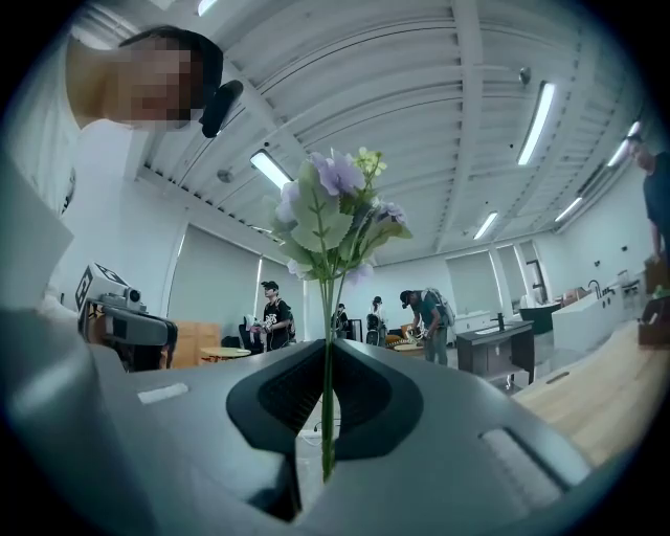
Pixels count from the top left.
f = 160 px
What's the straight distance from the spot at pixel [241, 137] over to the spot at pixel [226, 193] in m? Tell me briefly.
It's about 1.02 meters.
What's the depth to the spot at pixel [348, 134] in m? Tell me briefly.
The camera is 1.42 meters from the spot at pixel [348, 134].
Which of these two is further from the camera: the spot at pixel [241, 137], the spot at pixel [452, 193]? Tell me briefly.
The spot at pixel [452, 193] is the more distant one.
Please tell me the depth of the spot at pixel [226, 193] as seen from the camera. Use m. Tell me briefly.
About 2.06 meters.
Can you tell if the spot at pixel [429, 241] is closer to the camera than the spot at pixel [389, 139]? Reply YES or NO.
NO.
